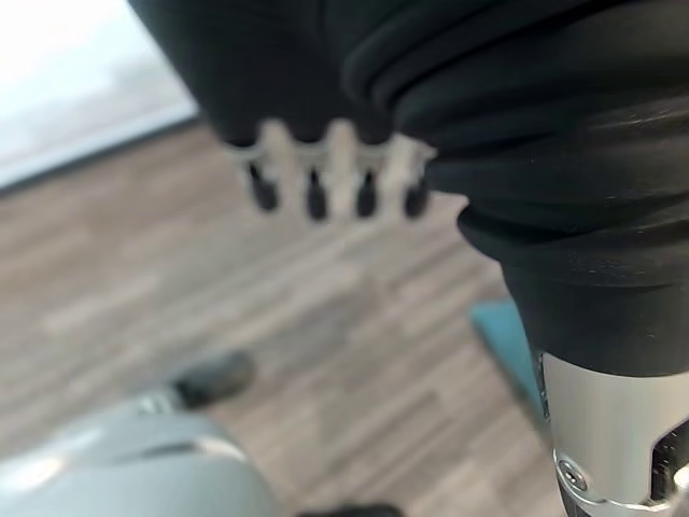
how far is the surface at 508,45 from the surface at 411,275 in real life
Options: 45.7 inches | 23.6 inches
23.6 inches
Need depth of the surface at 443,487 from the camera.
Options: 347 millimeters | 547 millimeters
547 millimeters
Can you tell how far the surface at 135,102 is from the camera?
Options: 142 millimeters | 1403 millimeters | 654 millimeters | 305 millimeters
654 millimeters
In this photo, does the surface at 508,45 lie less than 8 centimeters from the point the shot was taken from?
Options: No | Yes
Yes
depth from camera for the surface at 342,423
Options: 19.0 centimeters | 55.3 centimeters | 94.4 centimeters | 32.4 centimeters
55.3 centimeters
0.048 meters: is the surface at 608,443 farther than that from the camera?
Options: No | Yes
Yes
